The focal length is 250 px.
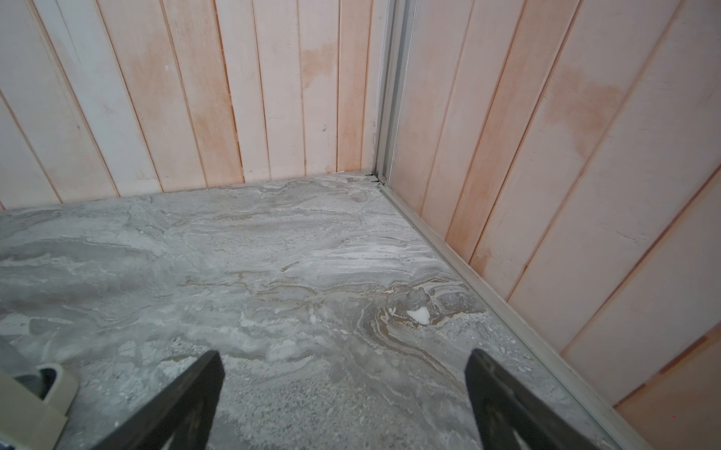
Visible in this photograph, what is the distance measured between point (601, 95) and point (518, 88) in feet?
0.251

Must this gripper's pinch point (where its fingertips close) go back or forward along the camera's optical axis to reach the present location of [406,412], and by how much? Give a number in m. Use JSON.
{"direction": "forward", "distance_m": 0.086}

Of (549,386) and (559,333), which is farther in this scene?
(559,333)

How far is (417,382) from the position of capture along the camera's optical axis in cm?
19.8

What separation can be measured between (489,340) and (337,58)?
1.413ft

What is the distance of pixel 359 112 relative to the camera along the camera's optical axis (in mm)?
475

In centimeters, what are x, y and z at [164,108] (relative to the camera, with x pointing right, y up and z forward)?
(-27.7, 16.2, 38.5)

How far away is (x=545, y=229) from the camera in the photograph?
0.845 feet

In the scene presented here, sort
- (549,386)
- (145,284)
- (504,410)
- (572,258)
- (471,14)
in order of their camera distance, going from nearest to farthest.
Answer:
(504,410) → (549,386) → (572,258) → (145,284) → (471,14)

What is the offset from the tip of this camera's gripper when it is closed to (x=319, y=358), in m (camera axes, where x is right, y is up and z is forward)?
(-0.023, -0.055, 0.114)

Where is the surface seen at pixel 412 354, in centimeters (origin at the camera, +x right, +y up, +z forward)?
(5.7, -10.6, 21.5)

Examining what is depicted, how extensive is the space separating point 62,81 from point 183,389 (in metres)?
0.484

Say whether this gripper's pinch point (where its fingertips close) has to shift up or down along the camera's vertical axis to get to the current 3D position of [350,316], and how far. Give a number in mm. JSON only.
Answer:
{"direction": "down", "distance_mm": 34}

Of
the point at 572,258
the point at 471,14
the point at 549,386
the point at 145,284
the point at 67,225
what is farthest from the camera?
the point at 67,225

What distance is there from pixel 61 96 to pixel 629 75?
631 mm

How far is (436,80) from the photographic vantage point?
0.378 metres

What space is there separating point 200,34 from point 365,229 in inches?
13.75

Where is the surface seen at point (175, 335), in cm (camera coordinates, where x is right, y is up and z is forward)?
(-14.8, -9.2, 21.9)

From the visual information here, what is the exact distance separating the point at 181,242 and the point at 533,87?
1.407ft

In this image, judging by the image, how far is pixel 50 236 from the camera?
316 millimetres

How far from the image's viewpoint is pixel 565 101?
23.0cm

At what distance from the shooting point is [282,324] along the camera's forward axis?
23.3cm

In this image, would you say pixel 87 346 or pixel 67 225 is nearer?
pixel 87 346

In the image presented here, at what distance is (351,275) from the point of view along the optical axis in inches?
11.26

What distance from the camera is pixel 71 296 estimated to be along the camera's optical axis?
247mm

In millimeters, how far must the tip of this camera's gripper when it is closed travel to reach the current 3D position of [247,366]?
144
